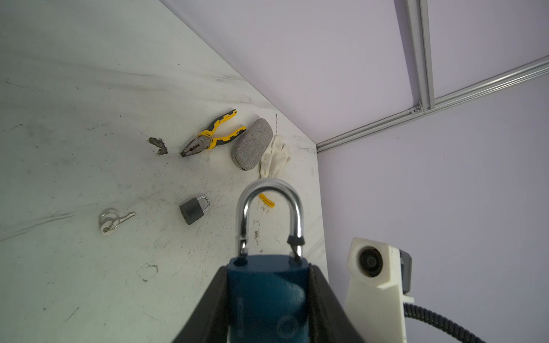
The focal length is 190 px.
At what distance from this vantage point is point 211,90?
0.422 metres

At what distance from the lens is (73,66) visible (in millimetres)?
245

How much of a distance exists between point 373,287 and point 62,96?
0.378 meters

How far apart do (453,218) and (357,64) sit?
47.5 cm

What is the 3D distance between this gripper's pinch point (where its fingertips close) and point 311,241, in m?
0.551

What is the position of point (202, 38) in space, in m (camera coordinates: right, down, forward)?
(-0.160, -0.289, 0.456)

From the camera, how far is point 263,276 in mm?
83

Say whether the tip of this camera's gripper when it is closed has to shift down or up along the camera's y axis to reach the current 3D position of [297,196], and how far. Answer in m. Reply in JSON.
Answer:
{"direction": "up", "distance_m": 0.036}

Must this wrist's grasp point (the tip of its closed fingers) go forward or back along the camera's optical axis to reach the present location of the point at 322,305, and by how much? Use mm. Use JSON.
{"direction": "back", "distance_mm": 24}

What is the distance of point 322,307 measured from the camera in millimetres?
69

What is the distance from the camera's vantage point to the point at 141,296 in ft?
0.796

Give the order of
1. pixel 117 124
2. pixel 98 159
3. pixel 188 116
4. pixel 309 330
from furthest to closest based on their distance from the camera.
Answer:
pixel 188 116 > pixel 117 124 > pixel 98 159 > pixel 309 330

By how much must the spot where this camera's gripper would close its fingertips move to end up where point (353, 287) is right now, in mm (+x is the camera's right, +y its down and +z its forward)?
(72, 44, 70)

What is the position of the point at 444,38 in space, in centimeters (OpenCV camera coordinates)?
(40.4, -28.2, 44.5)

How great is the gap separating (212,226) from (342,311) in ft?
1.018

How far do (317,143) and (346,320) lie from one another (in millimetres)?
832

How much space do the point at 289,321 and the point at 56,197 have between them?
0.908 feet

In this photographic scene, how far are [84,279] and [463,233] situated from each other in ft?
2.546

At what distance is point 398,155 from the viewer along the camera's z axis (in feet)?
2.172

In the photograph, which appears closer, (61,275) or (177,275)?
(61,275)

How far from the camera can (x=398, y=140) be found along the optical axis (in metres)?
0.676

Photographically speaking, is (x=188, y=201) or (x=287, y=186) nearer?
(x=287, y=186)

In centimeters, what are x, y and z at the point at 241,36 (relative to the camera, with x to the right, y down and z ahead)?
(-6.6, -29.4, 45.8)

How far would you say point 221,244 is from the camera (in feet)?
1.145

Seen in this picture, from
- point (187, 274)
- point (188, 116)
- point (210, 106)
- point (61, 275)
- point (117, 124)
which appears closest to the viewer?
point (61, 275)

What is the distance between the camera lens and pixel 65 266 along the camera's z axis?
0.200 m

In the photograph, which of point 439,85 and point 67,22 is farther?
point 439,85
